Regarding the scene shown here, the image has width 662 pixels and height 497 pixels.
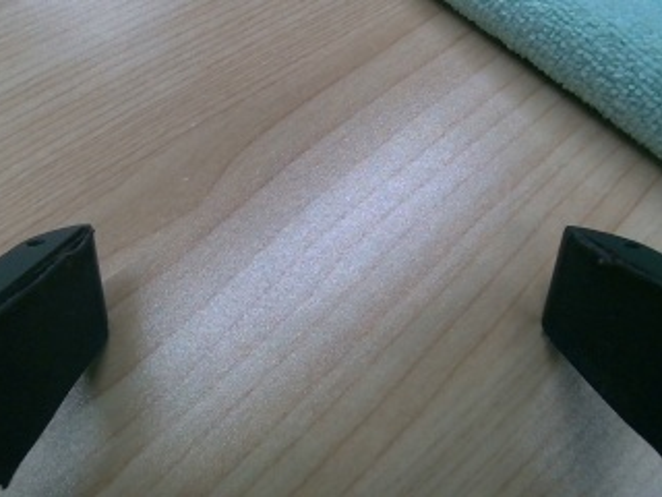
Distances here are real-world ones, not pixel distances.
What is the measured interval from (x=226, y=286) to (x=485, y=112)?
0.269ft

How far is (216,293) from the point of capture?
0.097 m

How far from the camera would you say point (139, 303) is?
0.095 meters

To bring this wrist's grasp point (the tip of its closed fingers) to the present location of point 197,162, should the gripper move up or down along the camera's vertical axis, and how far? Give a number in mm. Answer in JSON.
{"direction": "up", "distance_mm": 23}

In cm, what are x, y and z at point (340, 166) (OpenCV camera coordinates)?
(0.2, -2.0, 11.3)

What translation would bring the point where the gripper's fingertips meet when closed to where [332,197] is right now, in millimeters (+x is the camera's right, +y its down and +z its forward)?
(-1, -14, -3)

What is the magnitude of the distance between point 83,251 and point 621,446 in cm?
10.9

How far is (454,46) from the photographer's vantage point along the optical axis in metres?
0.131

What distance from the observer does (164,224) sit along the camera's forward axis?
0.102 meters

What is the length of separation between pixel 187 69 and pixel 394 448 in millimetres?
107

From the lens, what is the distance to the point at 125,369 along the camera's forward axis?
89 millimetres

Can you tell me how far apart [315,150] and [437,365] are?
0.059 meters

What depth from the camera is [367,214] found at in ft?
0.354

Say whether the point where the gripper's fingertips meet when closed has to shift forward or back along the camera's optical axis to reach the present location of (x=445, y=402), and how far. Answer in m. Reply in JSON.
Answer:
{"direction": "back", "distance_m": 0.019}

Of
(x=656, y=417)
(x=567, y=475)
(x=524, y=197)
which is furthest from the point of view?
(x=524, y=197)

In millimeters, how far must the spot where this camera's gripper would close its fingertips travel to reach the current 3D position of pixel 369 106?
42

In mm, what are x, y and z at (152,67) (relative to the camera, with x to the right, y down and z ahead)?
(-49, -50, 120)

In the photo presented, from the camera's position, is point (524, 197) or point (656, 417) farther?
point (524, 197)

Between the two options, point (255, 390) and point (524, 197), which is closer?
point (255, 390)

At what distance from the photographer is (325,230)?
105mm

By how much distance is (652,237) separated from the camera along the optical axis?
0.112m

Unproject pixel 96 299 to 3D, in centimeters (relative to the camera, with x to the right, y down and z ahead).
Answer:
(-4.3, 0.9, 7.8)

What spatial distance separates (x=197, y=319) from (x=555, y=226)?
0.283 ft

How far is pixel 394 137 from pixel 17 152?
0.095 m

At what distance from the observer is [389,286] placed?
0.333 ft

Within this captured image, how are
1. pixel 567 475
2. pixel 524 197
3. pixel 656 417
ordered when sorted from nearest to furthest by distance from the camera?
pixel 656 417 → pixel 567 475 → pixel 524 197
